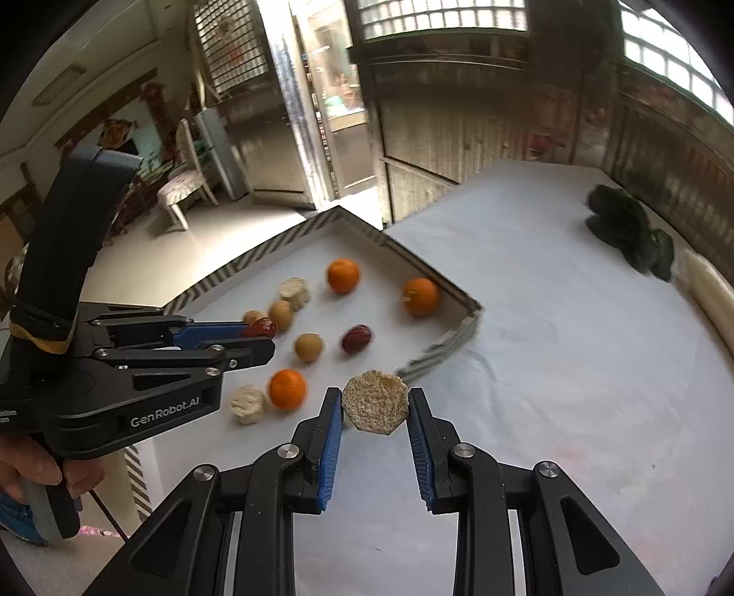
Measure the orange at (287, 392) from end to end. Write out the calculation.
True size ≈ 3.1 cm
Opposite edges: (287, 369), (287, 410)
Size in pixels = 410 − 369 = 41 px
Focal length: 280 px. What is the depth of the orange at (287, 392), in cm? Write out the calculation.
Distance from the camera = focal length × true size ÷ size in pixels = 280 × 3.1 ÷ 41 = 21.2 cm
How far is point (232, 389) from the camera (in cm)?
23.1
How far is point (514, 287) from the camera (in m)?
0.256
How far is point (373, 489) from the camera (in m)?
0.170
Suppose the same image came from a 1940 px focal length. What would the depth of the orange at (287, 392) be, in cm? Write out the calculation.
Distance from the camera = focal length × true size ÷ size in pixels = 1940 × 3.1 ÷ 41 = 146.7 cm
